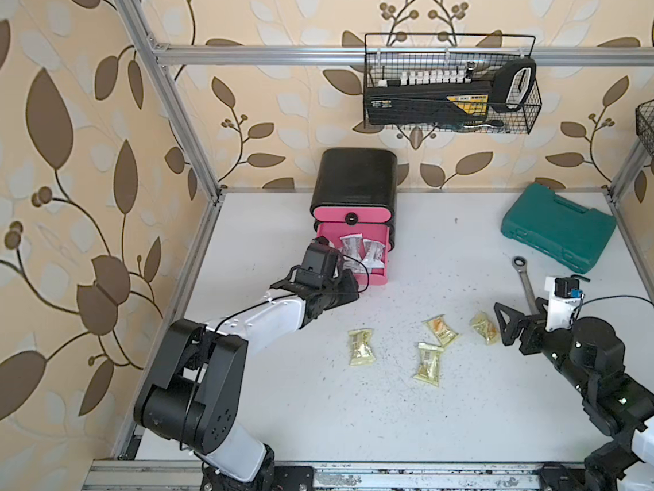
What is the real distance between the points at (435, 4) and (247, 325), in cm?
72.6
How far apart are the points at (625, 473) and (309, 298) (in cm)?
54.7
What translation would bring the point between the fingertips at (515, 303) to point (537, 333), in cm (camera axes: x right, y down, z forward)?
0.6, 3.2, -10.3
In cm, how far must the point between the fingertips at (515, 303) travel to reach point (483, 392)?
20.6
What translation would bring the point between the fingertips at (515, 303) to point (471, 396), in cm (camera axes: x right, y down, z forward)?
-7.4, 19.8, 5.4
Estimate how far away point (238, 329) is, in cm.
51.8
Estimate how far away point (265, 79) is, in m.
0.994
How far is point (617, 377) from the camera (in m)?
0.618
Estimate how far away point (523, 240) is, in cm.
107.3
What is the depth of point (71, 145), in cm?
73.1
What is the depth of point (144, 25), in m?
0.897
